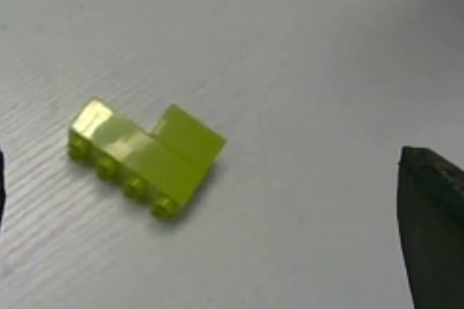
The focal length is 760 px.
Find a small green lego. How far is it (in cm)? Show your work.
Location: (158, 166)
Edge pixels: (86, 105), (200, 183)
Size in pixels = sqrt((200 - 86)^2 + (183 - 105)^2) = 138 px
True size ≈ 6.4 cm
Depth = focal length * true size / size in pixels = 760 * 6.4 / 138 = 35.2 cm
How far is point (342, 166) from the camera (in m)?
0.399
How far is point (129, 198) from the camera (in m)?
0.367
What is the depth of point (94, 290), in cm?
34.8
